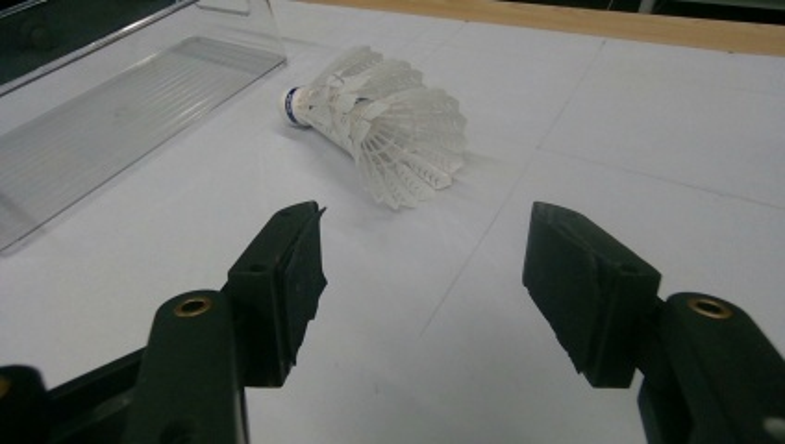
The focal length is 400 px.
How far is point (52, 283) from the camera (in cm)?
21.4
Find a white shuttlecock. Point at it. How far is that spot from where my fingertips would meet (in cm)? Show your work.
Where the fingertips would meet: at (423, 252), depth ≈ 11.2 cm
White shuttlecock: at (358, 117), depth ≈ 20.9 cm
Ahead = object depth - fingertip depth = 20.9 - 11.2 = 9.7 cm
Right of the fingertips ≈ -2.6 cm
Down from the fingertips ≈ -6.3 cm
Distance = sqrt(ahead^2 + right^2 + down^2) = sqrt(9.7^2 + (-2.6)^2 + (-6.3)^2) = 11.9 cm
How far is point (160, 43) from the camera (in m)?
0.425
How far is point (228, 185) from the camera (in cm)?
25.0
